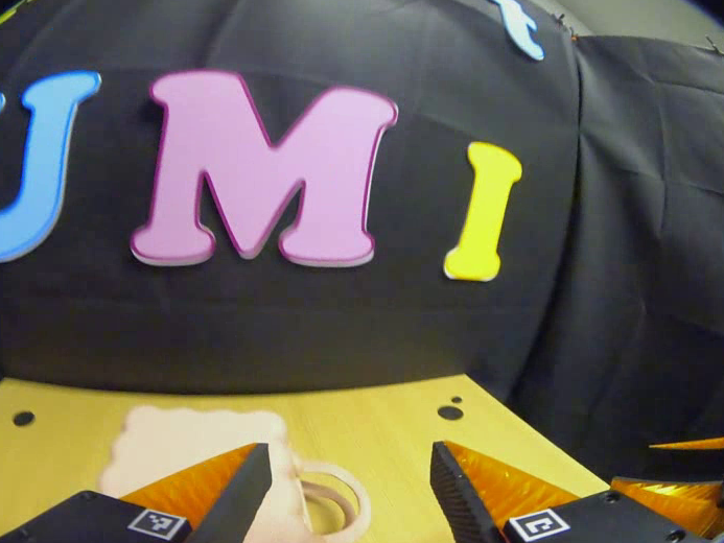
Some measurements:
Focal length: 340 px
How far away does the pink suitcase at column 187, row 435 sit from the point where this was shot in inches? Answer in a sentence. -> Measured from the camera, the pink suitcase at column 187, row 435 is 11.6 inches away.
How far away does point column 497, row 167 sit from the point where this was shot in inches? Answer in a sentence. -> Measured from the camera, point column 497, row 167 is 24.0 inches away.
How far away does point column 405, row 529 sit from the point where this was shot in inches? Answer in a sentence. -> Measured from the camera, point column 405, row 529 is 12.5 inches away.
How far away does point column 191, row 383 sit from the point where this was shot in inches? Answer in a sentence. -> Measured from the camera, point column 191, row 383 is 21.3 inches away.
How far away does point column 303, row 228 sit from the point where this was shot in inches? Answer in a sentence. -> Measured from the camera, point column 303, row 228 is 18.8 inches away.
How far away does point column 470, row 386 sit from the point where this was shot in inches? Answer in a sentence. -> Measured from the camera, point column 470, row 386 is 30.0 inches away.
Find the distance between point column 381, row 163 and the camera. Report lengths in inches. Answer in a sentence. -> From the lens, point column 381, row 163 is about 19.8 inches away.
